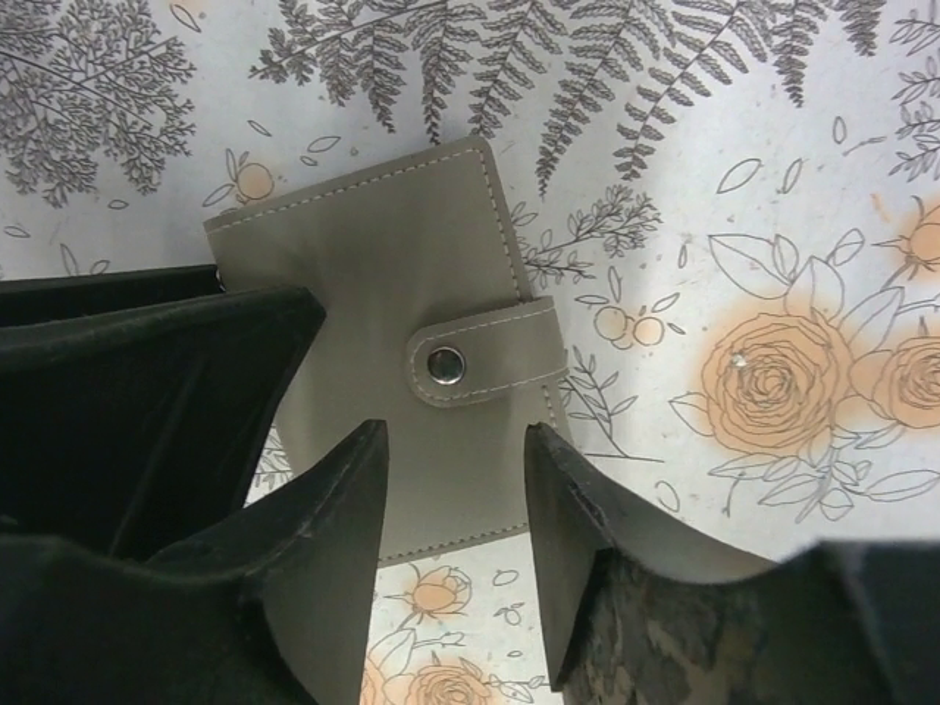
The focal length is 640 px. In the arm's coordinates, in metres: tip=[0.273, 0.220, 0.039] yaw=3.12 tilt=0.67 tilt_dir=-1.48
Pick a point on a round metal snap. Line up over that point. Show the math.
Round metal snap: at (445, 363)
Spot straight below the gripper: (461, 417)
Error right in the picture ≈ -0.003 m
Error up in the picture ≈ 0.015 m
Picture right, in the arm's axes = (cos(yaw), sin(yaw)) = (cos(3.12), sin(3.12)) = (-1.000, 0.022)
Picture up, in the arm's axes = (-sin(yaw), cos(yaw)) = (-0.022, -1.000)
Move = error right × picture right + error up × picture up = -0.003 × (-1.000, 0.022) + 0.015 × (-0.022, -1.000) = (0.003, -0.015) m
Goal = tip + move = (0.273, 0.220) + (0.003, -0.015) = (0.276, 0.205) m
Length of the move = √(0.003² + (-0.015)²) = 0.015 m
Lined up to begin with (within 0.02 m)? 0.015 < 0.02, so yes
